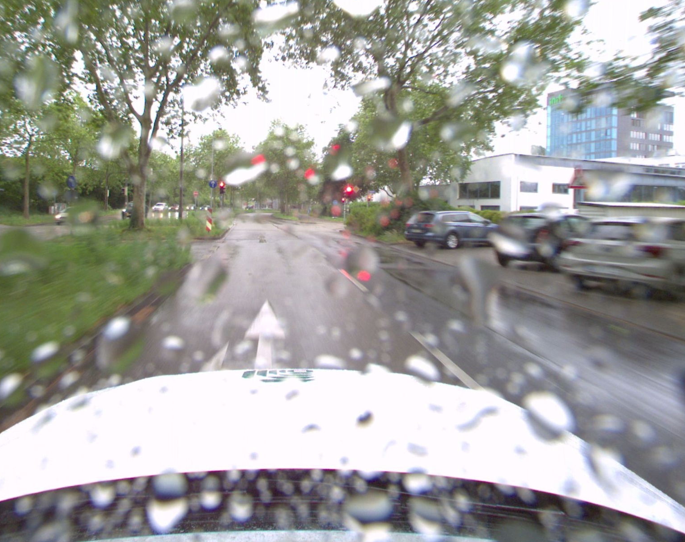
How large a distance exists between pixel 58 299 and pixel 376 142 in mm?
51939

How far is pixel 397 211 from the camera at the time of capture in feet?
70.9

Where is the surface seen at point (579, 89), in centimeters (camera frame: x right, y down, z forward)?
(640, -499, 1260)

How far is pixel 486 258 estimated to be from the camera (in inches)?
578

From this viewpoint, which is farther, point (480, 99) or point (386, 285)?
point (480, 99)

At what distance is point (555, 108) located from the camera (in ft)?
42.1

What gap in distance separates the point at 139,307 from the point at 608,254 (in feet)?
27.2

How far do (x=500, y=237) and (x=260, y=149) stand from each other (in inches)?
2013

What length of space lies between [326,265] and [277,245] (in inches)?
226

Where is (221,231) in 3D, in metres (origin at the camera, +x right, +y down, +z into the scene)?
(-5.85, -1.81, 20.07)

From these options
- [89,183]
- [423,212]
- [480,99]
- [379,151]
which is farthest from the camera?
[379,151]

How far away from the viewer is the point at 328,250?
15444 mm

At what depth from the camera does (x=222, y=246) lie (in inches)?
651

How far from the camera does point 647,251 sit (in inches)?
334

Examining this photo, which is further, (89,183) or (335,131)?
(335,131)

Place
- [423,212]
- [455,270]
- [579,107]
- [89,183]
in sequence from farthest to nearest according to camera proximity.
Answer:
[89,183] > [423,212] > [579,107] > [455,270]

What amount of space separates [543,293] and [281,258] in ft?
21.9

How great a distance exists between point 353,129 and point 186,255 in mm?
56011

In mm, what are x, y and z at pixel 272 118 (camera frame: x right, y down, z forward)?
(-10776, -22766, 62969)

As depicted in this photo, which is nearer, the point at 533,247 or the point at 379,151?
the point at 533,247

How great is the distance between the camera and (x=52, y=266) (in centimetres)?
643

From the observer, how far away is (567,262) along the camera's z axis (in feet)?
31.1

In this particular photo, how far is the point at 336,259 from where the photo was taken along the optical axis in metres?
13.1
